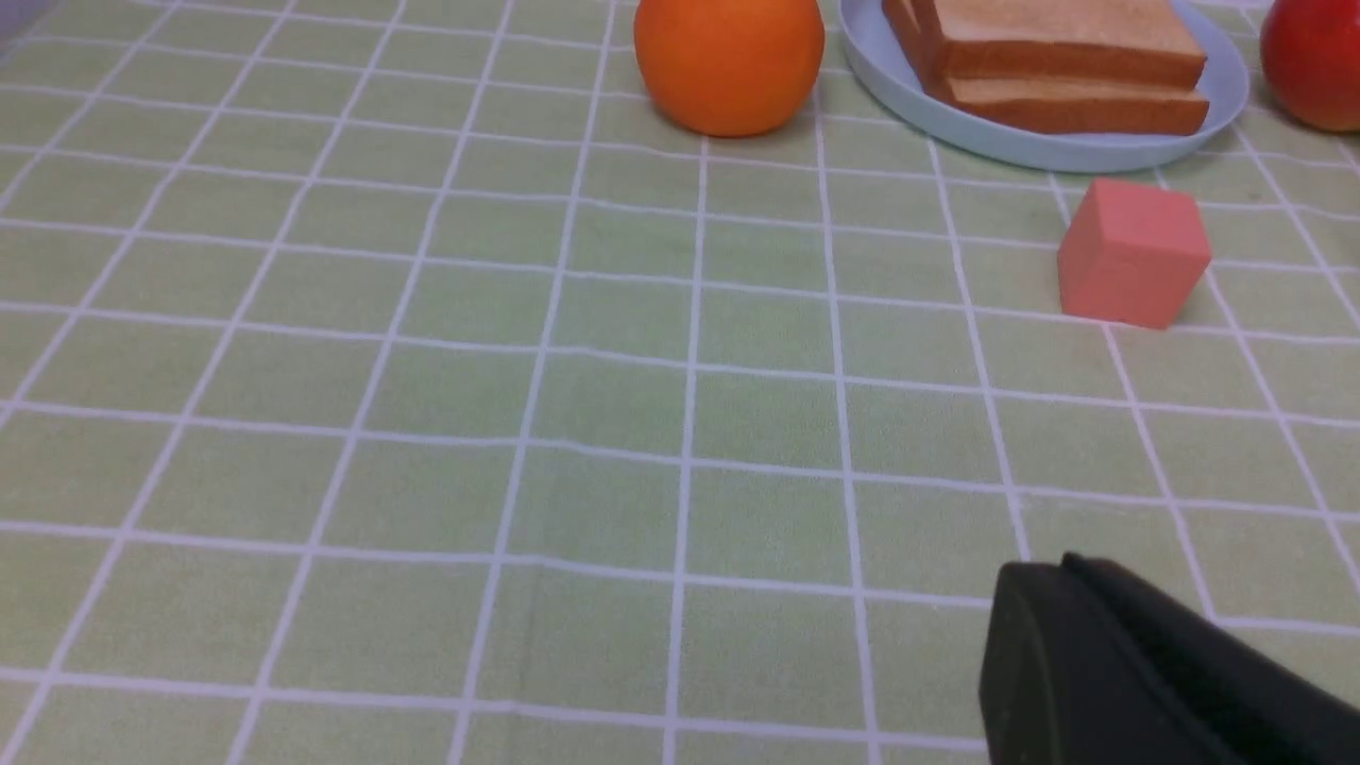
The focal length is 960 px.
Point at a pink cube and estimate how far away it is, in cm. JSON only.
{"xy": [1134, 253], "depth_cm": 31.8}
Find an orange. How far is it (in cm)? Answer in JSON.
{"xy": [729, 62], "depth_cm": 36.3}
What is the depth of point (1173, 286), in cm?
32.4
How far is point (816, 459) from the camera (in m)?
0.287
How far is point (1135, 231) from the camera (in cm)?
32.0
